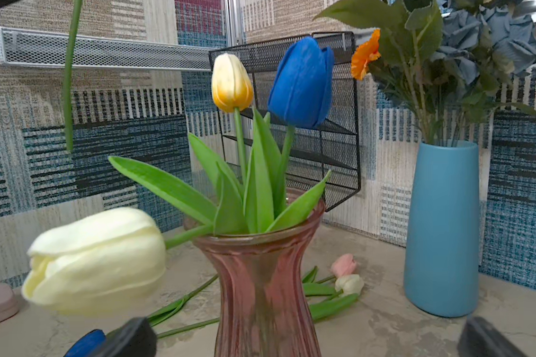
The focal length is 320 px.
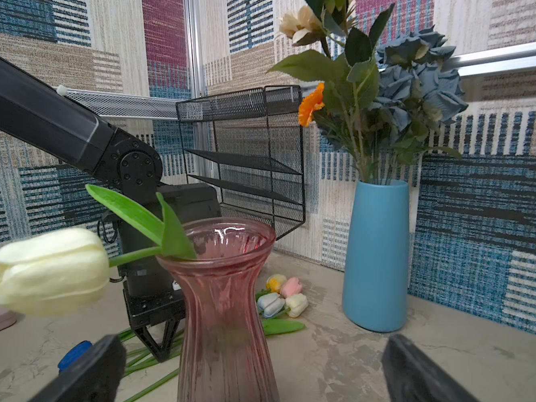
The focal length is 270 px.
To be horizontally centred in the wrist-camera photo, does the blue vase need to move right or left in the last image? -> left
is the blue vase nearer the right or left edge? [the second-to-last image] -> right
